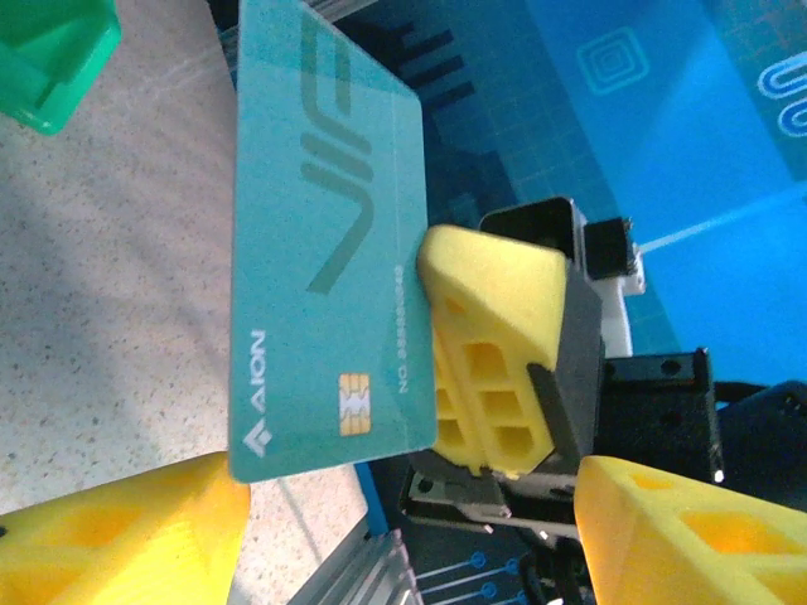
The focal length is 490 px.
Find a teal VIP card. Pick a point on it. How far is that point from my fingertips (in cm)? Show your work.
Where the fingertips would meet: pixel (410, 482), depth ≈ 9.3 cm
Teal VIP card: pixel (332, 359), depth ≈ 8.7 cm
Ahead = object depth - fingertip depth = 8.7 - 9.3 = -0.6 cm
Right of the fingertips ≈ -1.4 cm
Down from the fingertips ≈ -2.4 cm
Total distance = sqrt(ahead^2 + right^2 + down^2) = sqrt((-0.6)^2 + (-1.4)^2 + (-2.4)^2) = 2.8 cm
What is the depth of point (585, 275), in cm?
19.3
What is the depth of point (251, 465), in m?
0.072
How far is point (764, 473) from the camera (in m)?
0.178
